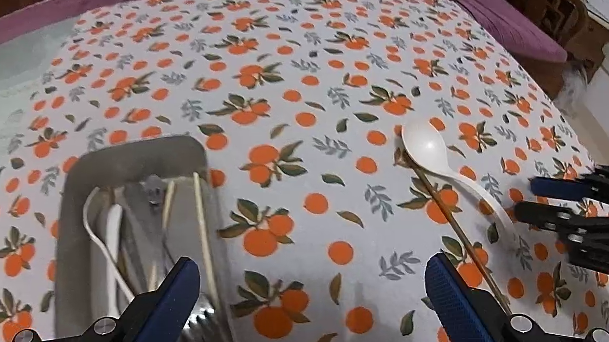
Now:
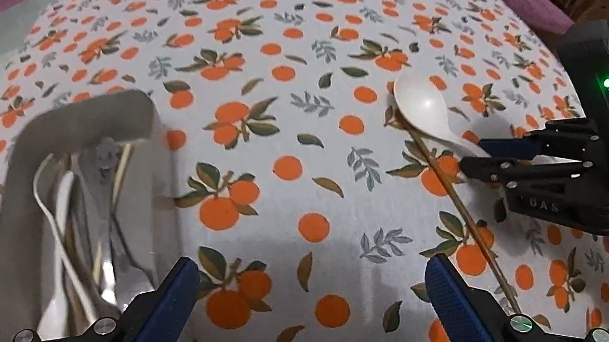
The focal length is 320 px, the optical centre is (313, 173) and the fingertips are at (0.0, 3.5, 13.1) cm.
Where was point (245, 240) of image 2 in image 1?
[284, 264]
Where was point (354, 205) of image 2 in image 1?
[372, 234]
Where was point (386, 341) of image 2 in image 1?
out of view
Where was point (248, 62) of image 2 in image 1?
[273, 107]
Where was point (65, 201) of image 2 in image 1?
[116, 231]
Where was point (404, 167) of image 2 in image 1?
[411, 200]
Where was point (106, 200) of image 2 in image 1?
[157, 231]
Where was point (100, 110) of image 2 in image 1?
[147, 152]
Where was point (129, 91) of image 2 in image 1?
[175, 136]
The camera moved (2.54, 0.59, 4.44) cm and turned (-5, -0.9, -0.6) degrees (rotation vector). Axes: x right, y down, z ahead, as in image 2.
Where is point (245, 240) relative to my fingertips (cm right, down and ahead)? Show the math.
Same point in image 1: (284, 264)
Lens distortion: small
With the camera's turn undone = (284, 264) rotated by (5, 0.9, 0.6) degrees = (289, 234)
Parallax in x = 289 − 245 = 44 px
Pixels from centre = 289 − 313 = -24 px
Depth = (focal length × move right − pixels from centre × move ahead) ÷ parallax = (320 × 2.54 − (-24) × 4.44) ÷ 44 = (812.8 − (-106.56)) ÷ 44 = 919.36 ÷ 44 = 20.9 cm
Right of the camera ≈ -4.6 cm
Down from the camera ≈ 4.5 cm
From the fingertips = (right, down, depth) − fingertips = (-4.6, 4.5, 20.9) − (0.0, 3.5, 13.1) = (-4.6, 1.0, 7.8) cm
Between the fingers? no
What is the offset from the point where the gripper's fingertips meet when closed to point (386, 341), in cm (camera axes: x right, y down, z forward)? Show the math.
Same point in image 1: out of view, so can't triangulate
Depth ≈ 17.6 cm
Right of the camera ≈ 4.6 cm
Down from the camera ≈ 10.5 cm
From the fingertips = (right, down, depth) − fingertips = (4.6, 10.5, 17.6) − (0.0, 3.5, 13.1) = (4.6, 7.0, 4.5) cm
Between the fingers? no
